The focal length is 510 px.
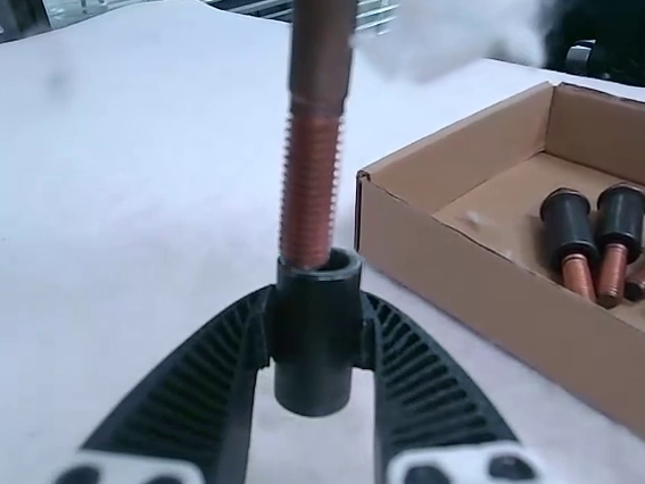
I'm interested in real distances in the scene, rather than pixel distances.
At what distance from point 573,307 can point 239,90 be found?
1.119 feet

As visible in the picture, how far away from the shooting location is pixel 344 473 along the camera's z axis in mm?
153

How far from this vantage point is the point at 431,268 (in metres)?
0.19

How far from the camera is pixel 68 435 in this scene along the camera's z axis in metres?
0.17

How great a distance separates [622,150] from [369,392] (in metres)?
0.20

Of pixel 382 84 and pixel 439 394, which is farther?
pixel 382 84

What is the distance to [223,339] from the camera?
11.2 centimetres

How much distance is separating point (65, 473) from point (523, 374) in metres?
0.15

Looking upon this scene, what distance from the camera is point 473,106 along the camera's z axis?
0.38 metres

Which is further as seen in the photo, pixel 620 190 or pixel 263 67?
pixel 263 67

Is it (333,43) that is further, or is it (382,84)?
(382,84)

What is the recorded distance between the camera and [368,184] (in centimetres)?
20.1

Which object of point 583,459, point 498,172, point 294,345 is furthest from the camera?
point 498,172

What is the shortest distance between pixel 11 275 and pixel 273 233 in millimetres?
120

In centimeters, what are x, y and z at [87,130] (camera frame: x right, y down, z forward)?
(-16.7, -7.9, 37.0)

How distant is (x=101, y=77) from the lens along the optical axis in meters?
0.46

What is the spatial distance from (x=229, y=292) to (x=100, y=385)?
61 mm

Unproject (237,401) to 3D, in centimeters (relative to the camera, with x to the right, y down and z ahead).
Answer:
(-1.6, 3.1, 9.9)

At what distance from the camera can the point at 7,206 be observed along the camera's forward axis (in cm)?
28.7

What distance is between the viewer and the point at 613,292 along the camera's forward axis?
192 mm

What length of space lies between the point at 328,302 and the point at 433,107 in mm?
302

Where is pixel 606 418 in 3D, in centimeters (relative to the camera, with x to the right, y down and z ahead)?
(9.1, 5.7, 16.2)

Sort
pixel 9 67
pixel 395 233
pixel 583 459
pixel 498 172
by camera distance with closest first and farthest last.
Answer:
1. pixel 583 459
2. pixel 395 233
3. pixel 498 172
4. pixel 9 67
